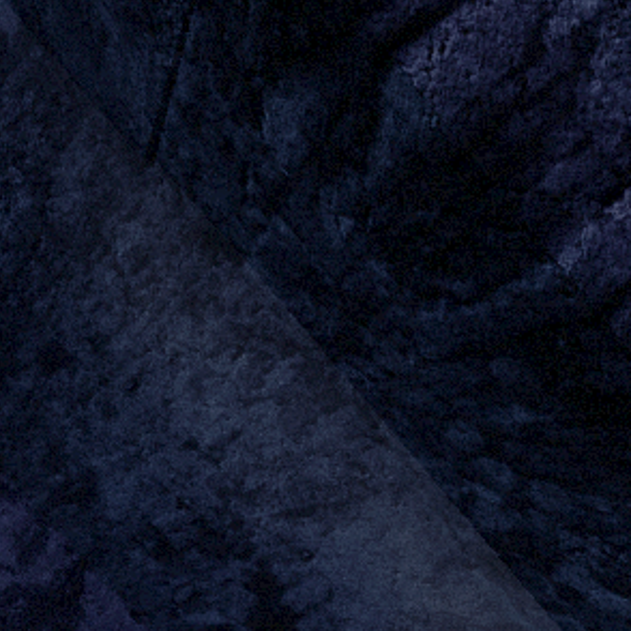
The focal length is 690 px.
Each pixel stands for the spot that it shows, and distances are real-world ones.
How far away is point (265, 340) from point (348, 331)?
543mm

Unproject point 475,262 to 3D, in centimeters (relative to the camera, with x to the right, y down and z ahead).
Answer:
(32, -10, 145)

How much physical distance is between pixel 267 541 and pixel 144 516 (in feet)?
2.19

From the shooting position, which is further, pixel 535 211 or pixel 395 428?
pixel 395 428

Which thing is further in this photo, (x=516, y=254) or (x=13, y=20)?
(x=13, y=20)

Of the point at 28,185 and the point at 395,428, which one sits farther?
the point at 28,185

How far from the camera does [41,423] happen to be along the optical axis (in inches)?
129

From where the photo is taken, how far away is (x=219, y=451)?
2.91 metres

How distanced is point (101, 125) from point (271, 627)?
2.38 metres

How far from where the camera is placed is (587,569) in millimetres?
1949

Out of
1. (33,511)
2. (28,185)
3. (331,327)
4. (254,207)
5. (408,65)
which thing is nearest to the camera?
(408,65)

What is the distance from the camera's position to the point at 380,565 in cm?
282

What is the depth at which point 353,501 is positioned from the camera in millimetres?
2750

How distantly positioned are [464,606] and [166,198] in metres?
2.00

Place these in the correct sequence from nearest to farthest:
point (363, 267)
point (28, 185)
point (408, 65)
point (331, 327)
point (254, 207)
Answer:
point (408, 65)
point (363, 267)
point (254, 207)
point (331, 327)
point (28, 185)

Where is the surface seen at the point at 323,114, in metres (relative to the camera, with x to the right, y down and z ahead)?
(0.01, -0.41, 1.52)

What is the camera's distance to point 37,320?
3016mm

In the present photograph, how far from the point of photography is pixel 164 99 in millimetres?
2046

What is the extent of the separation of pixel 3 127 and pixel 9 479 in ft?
6.08

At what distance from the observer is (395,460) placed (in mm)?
2519

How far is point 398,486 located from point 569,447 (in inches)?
43.6

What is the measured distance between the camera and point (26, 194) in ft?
9.12

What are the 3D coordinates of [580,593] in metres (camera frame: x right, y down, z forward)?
(0.81, 0.86, 2.06)
